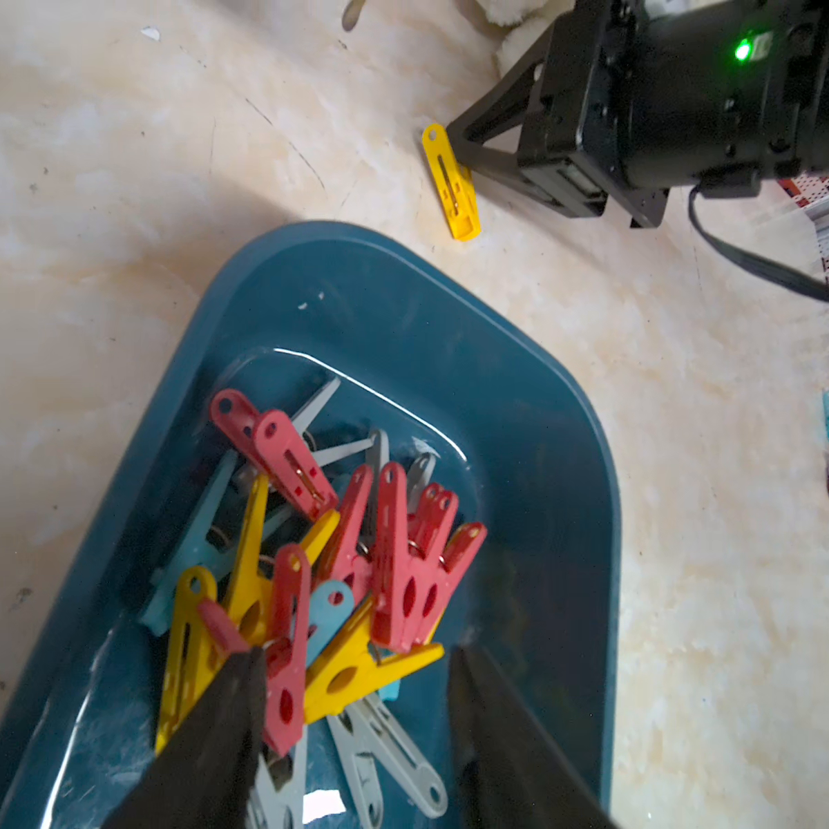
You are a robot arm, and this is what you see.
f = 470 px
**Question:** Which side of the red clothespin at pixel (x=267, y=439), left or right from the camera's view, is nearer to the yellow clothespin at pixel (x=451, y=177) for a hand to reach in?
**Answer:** right

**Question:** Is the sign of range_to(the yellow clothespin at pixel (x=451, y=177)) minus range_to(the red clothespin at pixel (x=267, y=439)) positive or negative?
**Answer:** positive

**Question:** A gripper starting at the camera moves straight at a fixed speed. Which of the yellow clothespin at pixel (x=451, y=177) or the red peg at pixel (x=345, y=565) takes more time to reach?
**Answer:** the yellow clothespin

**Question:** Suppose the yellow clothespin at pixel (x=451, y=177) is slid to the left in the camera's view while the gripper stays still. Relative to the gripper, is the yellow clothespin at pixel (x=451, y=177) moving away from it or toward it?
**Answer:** toward it

